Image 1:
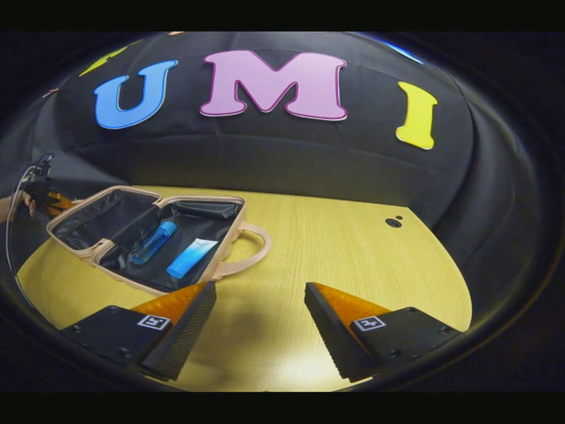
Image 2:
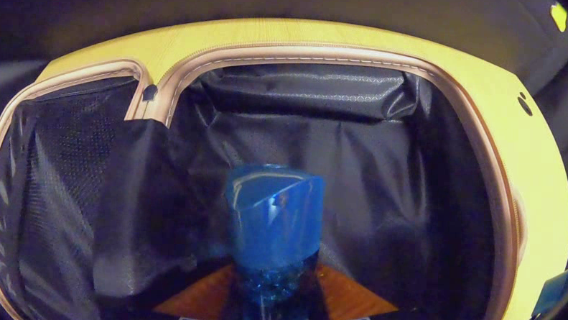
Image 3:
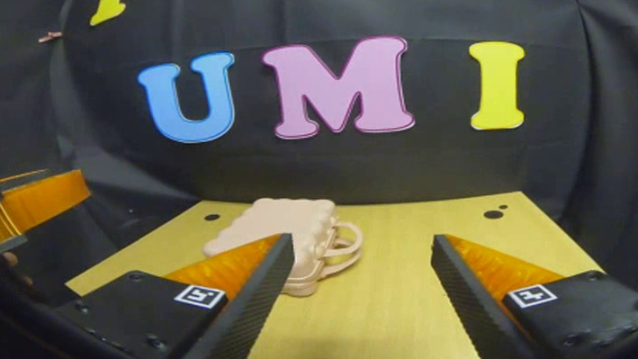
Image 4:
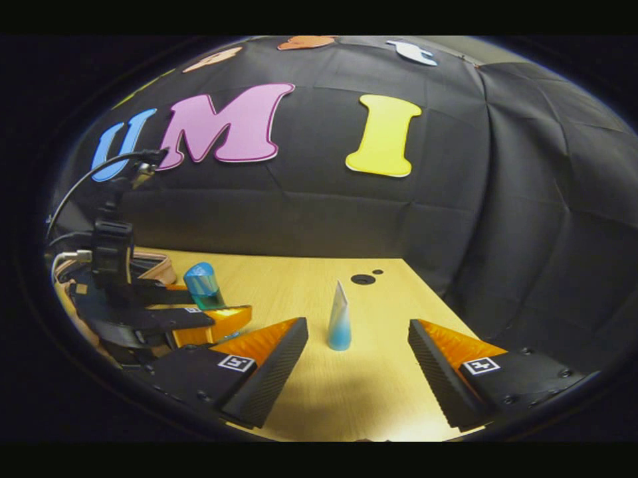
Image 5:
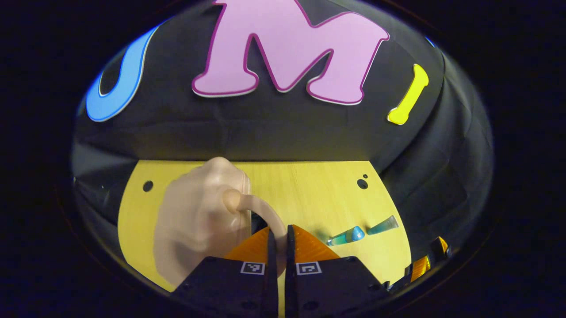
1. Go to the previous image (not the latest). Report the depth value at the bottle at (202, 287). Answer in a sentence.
It's 20.4 centimeters away.
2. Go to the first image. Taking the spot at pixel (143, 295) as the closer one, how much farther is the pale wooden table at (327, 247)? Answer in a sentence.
Depth difference is 17.2 centimeters.
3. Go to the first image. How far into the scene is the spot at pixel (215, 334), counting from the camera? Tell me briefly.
Roughly 19.4 centimeters.
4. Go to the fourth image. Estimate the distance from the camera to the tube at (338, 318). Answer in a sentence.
I'd estimate 23.3 centimeters.
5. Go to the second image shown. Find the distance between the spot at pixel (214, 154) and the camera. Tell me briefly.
16.6 centimeters.
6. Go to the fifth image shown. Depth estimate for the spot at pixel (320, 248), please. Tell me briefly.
Depth: 8.4 centimeters.
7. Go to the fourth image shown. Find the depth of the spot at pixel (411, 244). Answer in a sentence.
Its depth is about 55.3 centimeters.
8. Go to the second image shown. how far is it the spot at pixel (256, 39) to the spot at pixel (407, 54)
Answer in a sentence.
That's roughly 18.6 centimeters.
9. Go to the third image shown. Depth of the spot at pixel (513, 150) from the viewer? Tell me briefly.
Estimated at 69.3 centimeters.
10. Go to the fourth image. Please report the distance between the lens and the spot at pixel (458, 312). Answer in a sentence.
That's 55.9 centimeters.
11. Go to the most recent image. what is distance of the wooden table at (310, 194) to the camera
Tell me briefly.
Maybe 47.2 centimeters.
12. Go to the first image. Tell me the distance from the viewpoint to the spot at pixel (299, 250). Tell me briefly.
Looks like 37.5 centimeters.
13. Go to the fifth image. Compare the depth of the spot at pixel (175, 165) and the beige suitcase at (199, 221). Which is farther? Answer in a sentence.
The spot at pixel (175, 165) is deeper.
